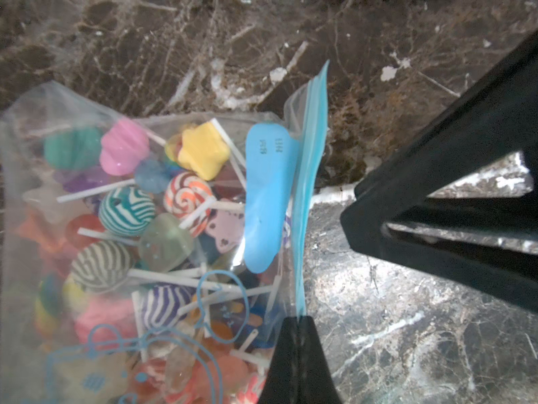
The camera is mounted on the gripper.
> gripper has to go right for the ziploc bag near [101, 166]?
no
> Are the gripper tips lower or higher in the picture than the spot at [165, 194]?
lower
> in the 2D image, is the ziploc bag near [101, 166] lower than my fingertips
no
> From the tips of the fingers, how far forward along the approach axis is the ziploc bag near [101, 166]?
2.8cm
